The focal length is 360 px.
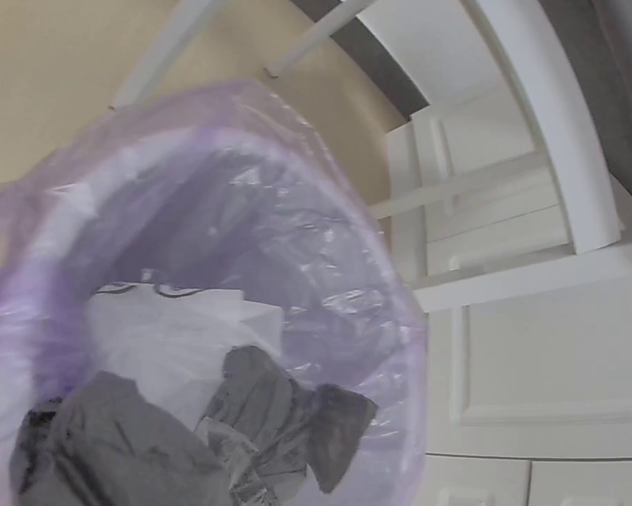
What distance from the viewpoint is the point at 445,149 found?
0.85m

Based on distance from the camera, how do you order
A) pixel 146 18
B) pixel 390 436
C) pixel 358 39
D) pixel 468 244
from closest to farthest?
1. pixel 390 436
2. pixel 146 18
3. pixel 468 244
4. pixel 358 39

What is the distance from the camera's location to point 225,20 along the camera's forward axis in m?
0.65

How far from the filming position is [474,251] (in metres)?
0.69

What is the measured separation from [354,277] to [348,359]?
0.169ft

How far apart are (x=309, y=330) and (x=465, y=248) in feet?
1.80

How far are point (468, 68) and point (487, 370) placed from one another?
2.847ft

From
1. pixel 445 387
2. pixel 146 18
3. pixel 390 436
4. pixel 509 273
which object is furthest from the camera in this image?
pixel 445 387

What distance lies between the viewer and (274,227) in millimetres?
211

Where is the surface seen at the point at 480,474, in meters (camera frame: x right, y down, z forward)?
(0.268, 0.303, 0.484)

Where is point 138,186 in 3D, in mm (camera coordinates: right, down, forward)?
(-58, -25, 115)

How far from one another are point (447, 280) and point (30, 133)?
0.43 meters

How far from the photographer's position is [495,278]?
1.014ft

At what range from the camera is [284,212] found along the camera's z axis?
0.673ft

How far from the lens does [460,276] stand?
0.33 m

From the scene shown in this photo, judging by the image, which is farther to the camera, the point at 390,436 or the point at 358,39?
the point at 358,39

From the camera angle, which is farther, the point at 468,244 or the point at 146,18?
the point at 468,244

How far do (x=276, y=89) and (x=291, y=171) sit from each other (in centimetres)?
56.1

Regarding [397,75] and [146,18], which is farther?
[397,75]

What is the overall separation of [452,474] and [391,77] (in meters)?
1.02

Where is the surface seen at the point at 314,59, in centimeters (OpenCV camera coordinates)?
(2.0, -45.8, 86.6)

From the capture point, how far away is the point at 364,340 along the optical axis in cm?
22.9

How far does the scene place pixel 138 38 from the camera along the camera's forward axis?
1.513ft
